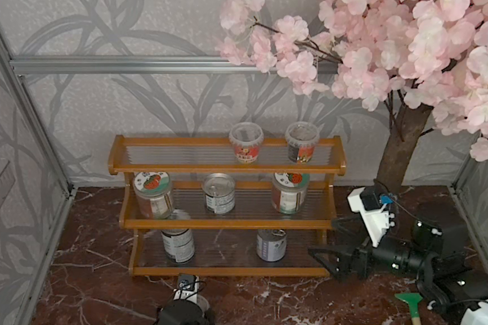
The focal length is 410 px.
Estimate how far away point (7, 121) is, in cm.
98.8
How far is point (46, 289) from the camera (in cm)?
101.2
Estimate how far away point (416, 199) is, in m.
1.20
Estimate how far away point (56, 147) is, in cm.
115.1
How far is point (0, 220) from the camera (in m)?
0.97
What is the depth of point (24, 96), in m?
1.00
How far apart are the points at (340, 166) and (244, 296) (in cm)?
38.1
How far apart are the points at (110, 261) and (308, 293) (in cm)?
50.8
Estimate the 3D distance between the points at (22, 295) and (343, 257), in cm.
83.9
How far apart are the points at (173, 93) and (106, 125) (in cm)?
21.2
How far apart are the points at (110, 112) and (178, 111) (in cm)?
17.7
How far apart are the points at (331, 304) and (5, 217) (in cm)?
79.9
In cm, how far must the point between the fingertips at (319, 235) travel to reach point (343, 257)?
10.2
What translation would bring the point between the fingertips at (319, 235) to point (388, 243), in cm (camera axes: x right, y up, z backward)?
9.5, -1.0, 7.8
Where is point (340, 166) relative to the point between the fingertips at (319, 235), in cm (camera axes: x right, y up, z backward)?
6.2, 13.6, -11.3
